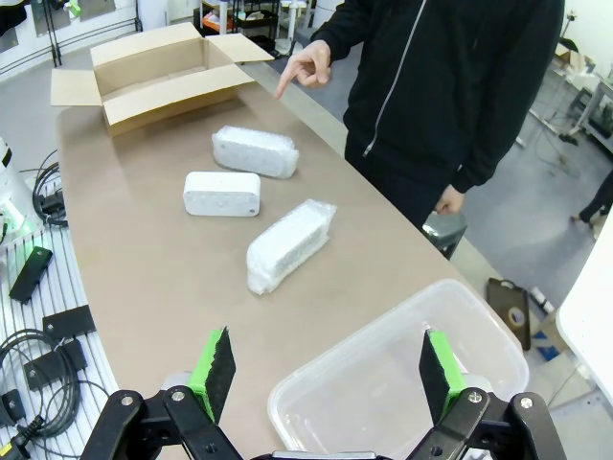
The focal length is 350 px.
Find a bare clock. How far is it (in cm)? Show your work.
Position in the image: (221, 192)
Endpoints: (183, 194), (260, 194)
Size in the image = 260 − 183 = 77 px
Actual size ≈ 13.5 cm
Depth = focal length × actual size ÷ size in the image = 350 × 13.5 ÷ 77 = 61.4 cm
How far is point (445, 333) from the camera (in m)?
0.52
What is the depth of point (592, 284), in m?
0.66
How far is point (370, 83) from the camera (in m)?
0.74
